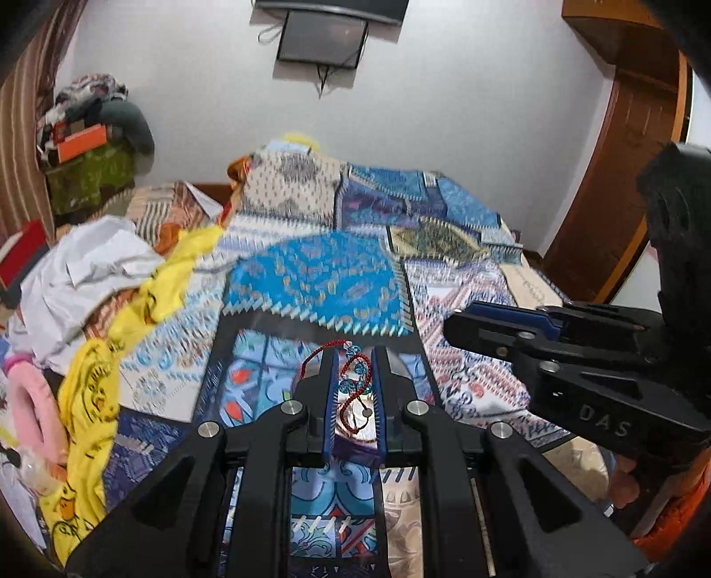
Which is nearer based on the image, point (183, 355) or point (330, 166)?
point (183, 355)

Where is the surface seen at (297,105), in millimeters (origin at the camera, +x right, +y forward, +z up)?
(-310, 1174, 942)

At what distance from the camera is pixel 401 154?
1.431m

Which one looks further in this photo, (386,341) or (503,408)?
(386,341)

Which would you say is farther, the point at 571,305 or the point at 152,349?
the point at 152,349

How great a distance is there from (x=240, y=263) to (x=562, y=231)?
7.827 feet

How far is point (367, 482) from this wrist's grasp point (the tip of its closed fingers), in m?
0.117

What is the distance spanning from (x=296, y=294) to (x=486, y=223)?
2.264ft

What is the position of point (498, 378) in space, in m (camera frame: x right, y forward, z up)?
(0.136, 0.226, -0.088)

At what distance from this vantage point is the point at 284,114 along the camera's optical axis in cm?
119.5

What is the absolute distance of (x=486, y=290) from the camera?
0.336 meters

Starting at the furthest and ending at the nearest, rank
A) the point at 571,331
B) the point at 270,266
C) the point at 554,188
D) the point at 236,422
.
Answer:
the point at 554,188, the point at 270,266, the point at 236,422, the point at 571,331

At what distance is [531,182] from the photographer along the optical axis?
5.260 feet

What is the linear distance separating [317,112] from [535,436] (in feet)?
4.992

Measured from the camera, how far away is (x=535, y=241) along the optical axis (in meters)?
1.990

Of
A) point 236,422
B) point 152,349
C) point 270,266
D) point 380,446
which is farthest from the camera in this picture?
point 270,266

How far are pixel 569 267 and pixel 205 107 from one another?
2648 millimetres

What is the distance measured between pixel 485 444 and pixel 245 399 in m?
0.200

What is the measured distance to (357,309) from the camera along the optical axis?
1.055 feet

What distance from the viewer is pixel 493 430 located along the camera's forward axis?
0.065 metres

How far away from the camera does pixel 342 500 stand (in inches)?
5.90

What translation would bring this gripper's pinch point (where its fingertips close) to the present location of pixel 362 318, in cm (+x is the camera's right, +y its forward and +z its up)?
(0.8, 18.3, -0.1)

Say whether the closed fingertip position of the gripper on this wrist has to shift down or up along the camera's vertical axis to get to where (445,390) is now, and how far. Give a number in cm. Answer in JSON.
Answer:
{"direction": "down", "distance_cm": 5.7}

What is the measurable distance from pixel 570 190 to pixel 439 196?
1797 millimetres

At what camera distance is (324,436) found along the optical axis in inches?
2.79

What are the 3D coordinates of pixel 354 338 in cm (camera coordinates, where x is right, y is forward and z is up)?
(-0.2, 28.9, -5.5)

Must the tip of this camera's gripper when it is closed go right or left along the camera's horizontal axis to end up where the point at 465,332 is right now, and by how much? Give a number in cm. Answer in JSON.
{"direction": "right", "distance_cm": 5.6}
